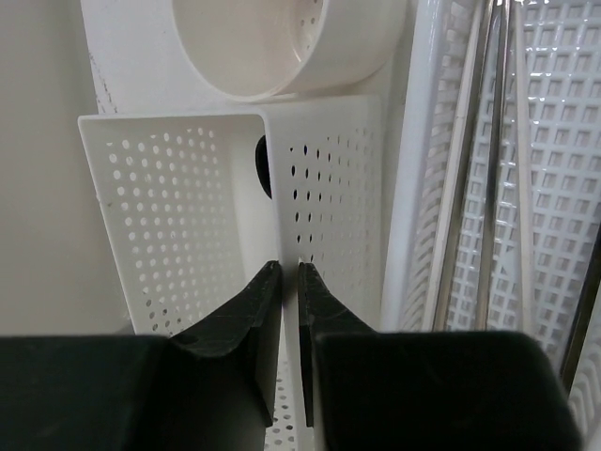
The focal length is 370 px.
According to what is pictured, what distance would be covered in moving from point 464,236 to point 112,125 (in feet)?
0.628

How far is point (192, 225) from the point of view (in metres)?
0.256

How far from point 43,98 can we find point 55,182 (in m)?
0.081

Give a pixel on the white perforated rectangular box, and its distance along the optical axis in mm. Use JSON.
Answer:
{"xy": [170, 216], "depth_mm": 240}

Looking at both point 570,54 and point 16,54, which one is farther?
point 16,54

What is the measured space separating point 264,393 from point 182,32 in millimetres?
142

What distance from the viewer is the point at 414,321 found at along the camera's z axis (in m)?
0.210

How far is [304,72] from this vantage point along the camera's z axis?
0.130 metres

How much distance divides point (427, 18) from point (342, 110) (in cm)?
4.9

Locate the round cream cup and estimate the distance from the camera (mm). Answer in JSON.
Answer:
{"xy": [283, 48], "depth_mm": 198}

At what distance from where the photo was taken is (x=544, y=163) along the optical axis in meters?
0.161

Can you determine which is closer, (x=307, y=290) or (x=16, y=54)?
(x=307, y=290)

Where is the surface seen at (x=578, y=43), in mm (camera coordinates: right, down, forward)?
(108, -73, 142)

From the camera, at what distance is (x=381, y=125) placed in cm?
19.8

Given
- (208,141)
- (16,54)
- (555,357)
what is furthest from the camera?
(16,54)

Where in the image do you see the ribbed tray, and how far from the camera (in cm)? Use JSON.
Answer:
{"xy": [554, 216], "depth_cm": 16.6}

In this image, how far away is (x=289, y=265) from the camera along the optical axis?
15.2 cm

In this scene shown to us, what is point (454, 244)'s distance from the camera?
19.6 cm

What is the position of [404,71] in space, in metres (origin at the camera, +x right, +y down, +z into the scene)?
(0.051, -0.079, 0.183)

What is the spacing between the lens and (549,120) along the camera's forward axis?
0.509ft
